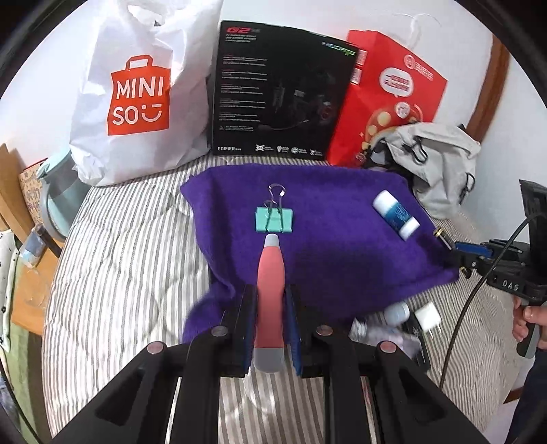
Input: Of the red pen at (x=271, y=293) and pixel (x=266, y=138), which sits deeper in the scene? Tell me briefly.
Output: pixel (x=266, y=138)
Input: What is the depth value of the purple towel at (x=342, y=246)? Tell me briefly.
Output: Depth: 24.8 cm.
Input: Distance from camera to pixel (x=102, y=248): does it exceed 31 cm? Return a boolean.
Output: false
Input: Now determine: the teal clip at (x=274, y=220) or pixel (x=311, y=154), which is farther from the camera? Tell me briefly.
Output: Pixel (x=311, y=154).
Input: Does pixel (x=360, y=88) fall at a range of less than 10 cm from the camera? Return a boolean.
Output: false
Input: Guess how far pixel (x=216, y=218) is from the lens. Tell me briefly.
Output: 21.9 cm, roughly.
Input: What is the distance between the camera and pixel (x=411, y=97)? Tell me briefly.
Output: I'd say 24.9 cm.
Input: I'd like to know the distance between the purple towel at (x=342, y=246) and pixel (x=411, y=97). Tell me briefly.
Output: Roughly 31.0 cm.
